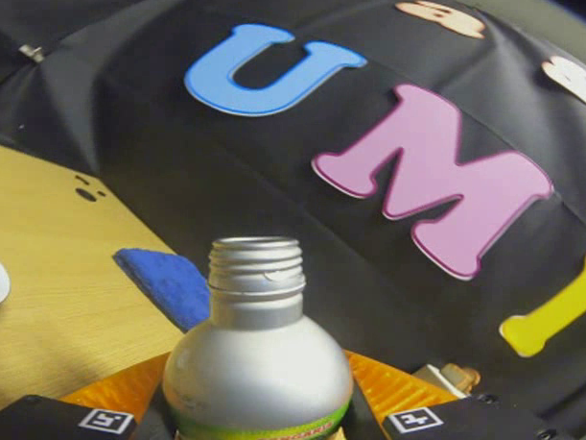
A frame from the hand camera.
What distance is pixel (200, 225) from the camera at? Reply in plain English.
It's 565 millimetres away.
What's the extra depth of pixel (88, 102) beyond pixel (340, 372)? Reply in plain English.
Just about 410 millimetres.
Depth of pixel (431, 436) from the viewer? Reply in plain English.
The depth is 56 millimetres.
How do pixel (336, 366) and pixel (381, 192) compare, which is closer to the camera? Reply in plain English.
That would be pixel (336, 366).
